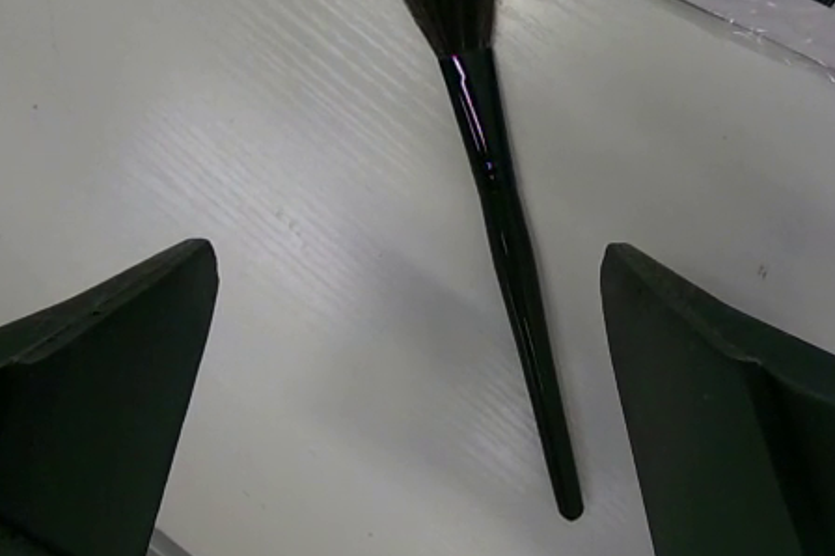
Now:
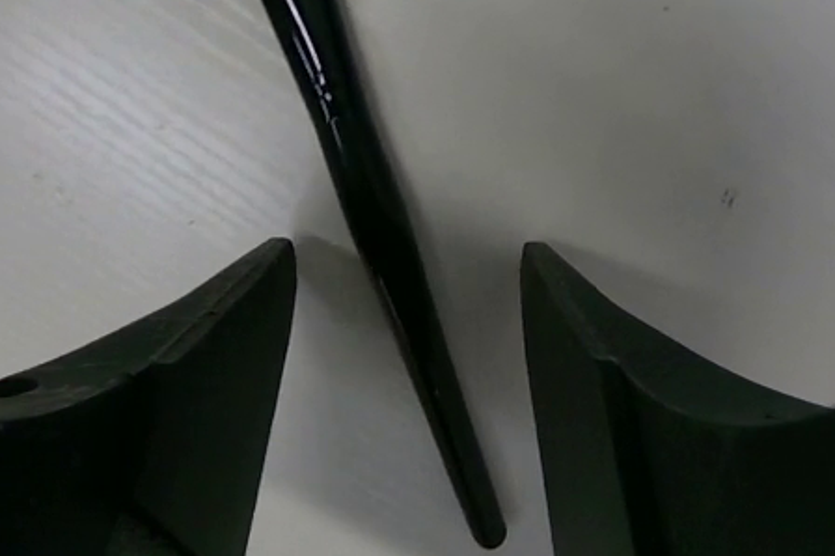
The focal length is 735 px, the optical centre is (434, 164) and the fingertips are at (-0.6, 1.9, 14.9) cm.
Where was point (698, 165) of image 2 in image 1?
[741, 245]
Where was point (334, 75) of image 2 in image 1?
[497, 163]
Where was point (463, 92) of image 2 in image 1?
[578, 179]
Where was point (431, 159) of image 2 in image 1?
[553, 223]
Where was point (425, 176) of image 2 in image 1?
[546, 234]
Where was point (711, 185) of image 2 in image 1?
[750, 261]
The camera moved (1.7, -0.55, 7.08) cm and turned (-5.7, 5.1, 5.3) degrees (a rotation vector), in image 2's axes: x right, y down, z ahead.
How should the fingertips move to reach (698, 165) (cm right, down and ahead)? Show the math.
In image 1: (741, 245)
Lens distortion: small, but the point shifts too little to triangulate reliably
Depth ≈ 14.3 cm
Right of the camera = (x - centre x) * depth / focal length = (698 - 434) * 14.3 / 735 = 5.1 cm
Down from the camera = (y - centre y) * depth / focal length = (165 - 164) * 14.3 / 735 = 0.0 cm
Offset = (right, down, depth) - fingertips = (5.1, 0.0, 14.3) - (-0.6, 1.9, 14.9) = (5.7, -1.9, -0.6) cm
Would closing now pinch that exact spot? no
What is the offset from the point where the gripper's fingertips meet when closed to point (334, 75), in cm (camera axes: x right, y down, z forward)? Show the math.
In image 1: (497, 163)
Lens distortion: small
With the camera's turn undone = (497, 163) rotated by (5.7, -5.1, -5.3) degrees = (428, 87)
Parallax in x = 428 - 334 = 94 px
Pixels from centre = 428 - 434 = -6 px
Depth = (focal length * move right - pixels from centre * move ahead) / parallax = (735 * 1.7 - (-6) * 7.08) / 94 = (1249.5 - (-42.48)) / 94 = 1291.98 / 94 = 13.7 cm
Right of the camera = (x - centre x) * depth / focal length = (334 - 434) * 13.7 / 735 = -1.9 cm
Down from the camera = (y - centre y) * depth / focal length = (75 - 164) * 13.7 / 735 = -1.7 cm
Offset = (right, down, depth) - fingertips = (-1.9, -1.7, 13.7) - (-0.6, 1.9, 14.9) = (-1.3, -3.6, -1.2) cm
Would closing now pinch that exact spot? no
